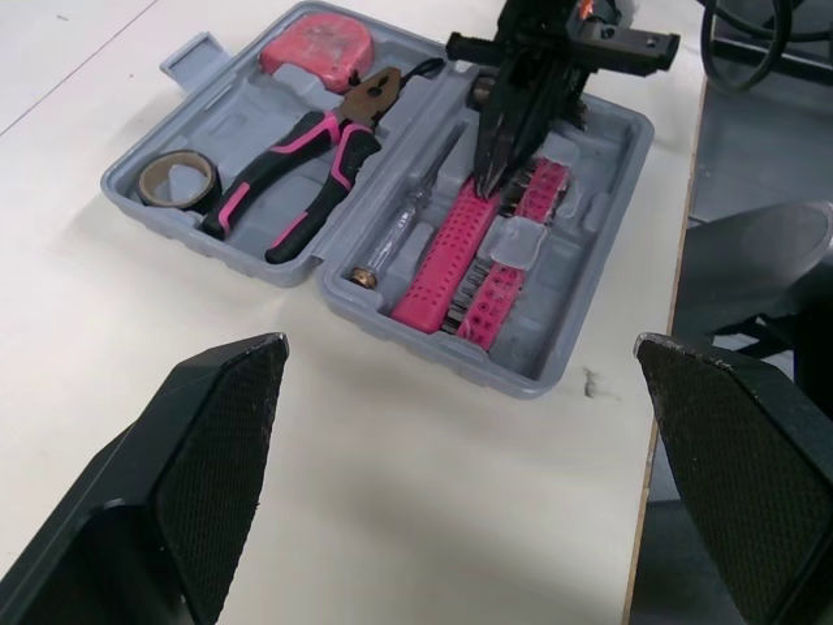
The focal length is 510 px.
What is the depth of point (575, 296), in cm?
24.4
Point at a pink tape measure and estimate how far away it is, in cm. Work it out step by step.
Location: (315, 46)
Opposite edges: (277, 36), (371, 63)
Apparent span = sqrt((371 - 277)^2 + (63 - 36)^2) = 98 px
Real span: about 6.2 cm
Depth = focal length * real span / apparent span = 510 * 6.2 / 98 = 32.3 cm
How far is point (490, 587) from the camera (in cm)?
19.5
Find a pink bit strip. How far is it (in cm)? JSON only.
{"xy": [492, 305], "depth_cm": 24.0}
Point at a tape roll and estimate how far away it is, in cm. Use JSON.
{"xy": [176, 176], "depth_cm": 27.2}
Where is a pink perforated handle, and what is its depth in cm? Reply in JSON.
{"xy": [448, 248], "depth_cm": 24.9}
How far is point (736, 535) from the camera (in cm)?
7.2
